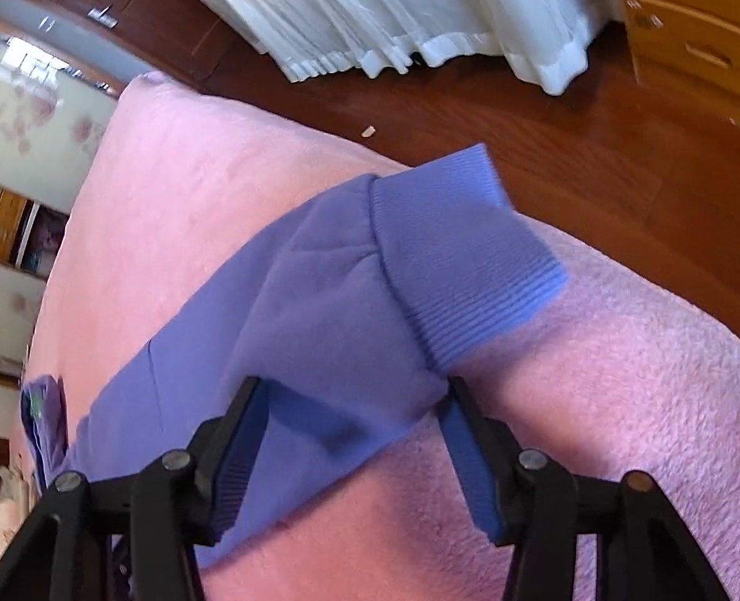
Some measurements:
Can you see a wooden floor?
Yes
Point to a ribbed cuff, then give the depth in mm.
x=472, y=253, 119 millimeters
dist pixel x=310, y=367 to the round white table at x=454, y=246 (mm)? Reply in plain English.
I don't see the round white table anywhere in the frame.
